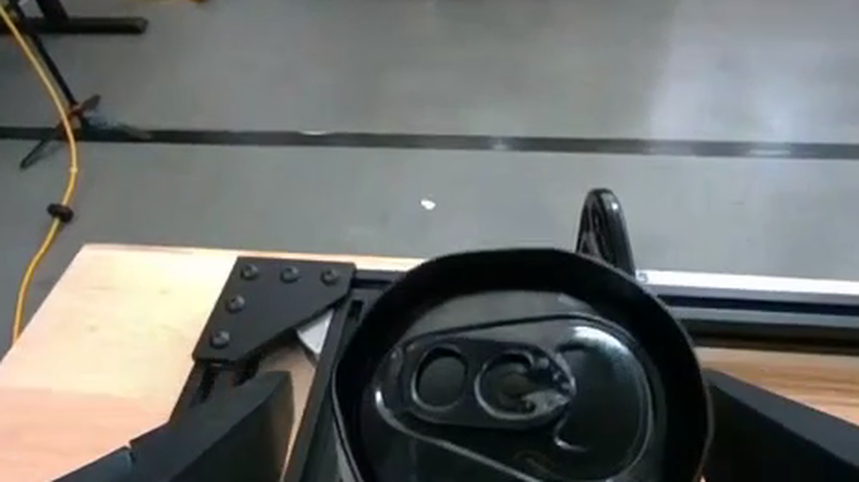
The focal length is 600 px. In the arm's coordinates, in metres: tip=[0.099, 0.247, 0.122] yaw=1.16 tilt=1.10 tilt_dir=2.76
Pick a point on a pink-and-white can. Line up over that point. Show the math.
Pink-and-white can: at (520, 427)
Spot straight below the gripper: (494, 399)
Gap right in the picture ~ 0.002 m
Gap up in the picture ~ -0.019 m
Picture right, in the arm's axes = (cos(yaw), sin(yaw)) = (cos(1.16), sin(1.16)) = (0.399, 0.917)
Picture up, in the arm's axes = (-sin(yaw), cos(yaw)) = (-0.917, 0.399)
Move = gap right * picture right + gap up * picture up = 0.002 * (0.399, 0.917) + (-0.019) * (-0.917, 0.399) = (0.018, -0.006) m
Goal = tip + move = (0.099, 0.247) + (0.018, -0.006) = (0.117, 0.241) m
Distance to move = sqrt(0.018**2 + (-0.006)**2) = 0.019 m
Lined up before moving (within 0.02 m)? 0.019 < 0.02, so yes
